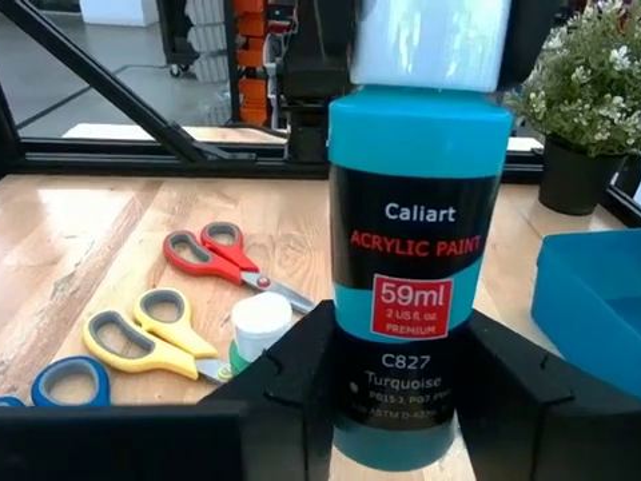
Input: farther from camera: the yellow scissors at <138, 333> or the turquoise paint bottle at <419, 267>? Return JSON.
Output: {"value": "yellow scissors"}
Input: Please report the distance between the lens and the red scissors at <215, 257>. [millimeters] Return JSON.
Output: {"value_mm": 388}
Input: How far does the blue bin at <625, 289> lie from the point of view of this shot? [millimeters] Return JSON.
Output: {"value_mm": 358}
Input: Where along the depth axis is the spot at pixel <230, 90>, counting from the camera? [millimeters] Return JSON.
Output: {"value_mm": 2539}
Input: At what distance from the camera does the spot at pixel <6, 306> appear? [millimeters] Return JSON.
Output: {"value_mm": 342}
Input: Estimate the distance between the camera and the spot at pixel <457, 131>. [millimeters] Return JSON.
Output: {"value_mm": 66}
